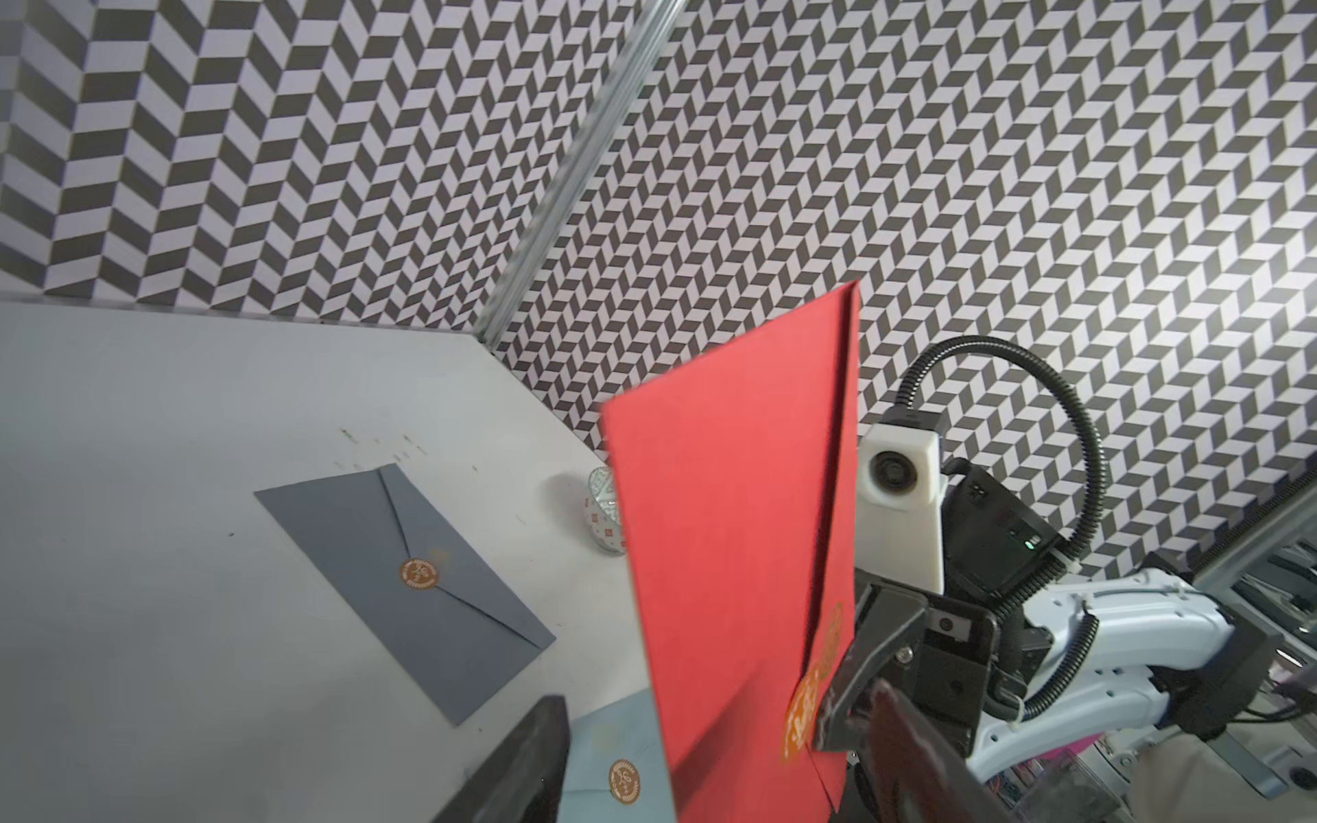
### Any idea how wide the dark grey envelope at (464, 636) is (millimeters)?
105

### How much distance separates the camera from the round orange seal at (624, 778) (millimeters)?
366

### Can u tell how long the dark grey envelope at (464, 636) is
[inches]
8.8

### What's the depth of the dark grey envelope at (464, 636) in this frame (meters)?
0.366

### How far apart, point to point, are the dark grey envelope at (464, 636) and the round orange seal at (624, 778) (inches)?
6.5

